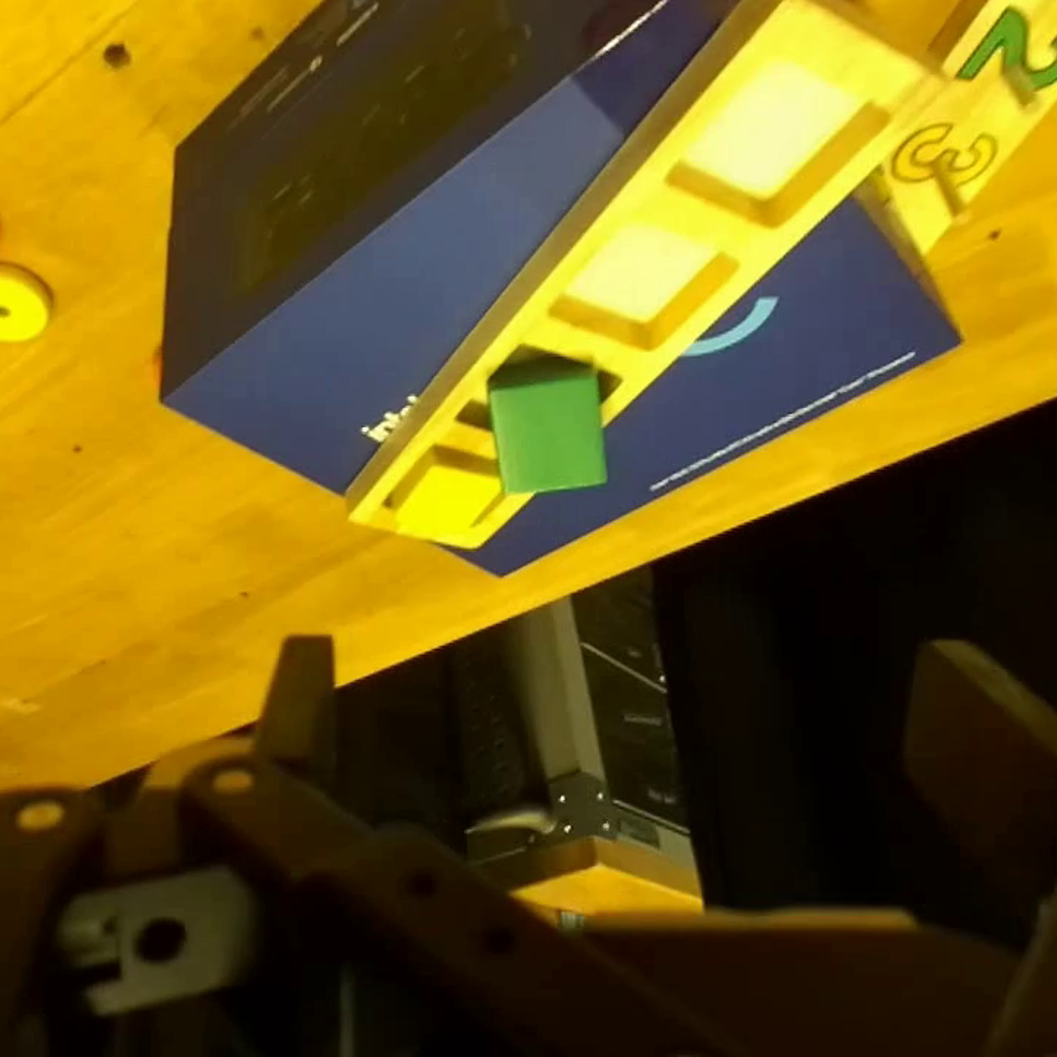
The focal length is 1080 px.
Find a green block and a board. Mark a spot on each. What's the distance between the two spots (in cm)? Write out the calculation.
Green block: at (548, 427), depth ≈ 31.6 cm
Board: at (639, 278), depth ≈ 29.6 cm
Gap across the image ≈ 4.5 cm
Depth gap = 31.6 - 29.6 = 2.0 cm
Total distance = √(gap across the image² + depth gap²) = √(4.5² + 2.0²) = 4.9 cm
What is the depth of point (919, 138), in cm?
40.1
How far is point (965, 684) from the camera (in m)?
0.145
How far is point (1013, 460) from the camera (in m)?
0.650
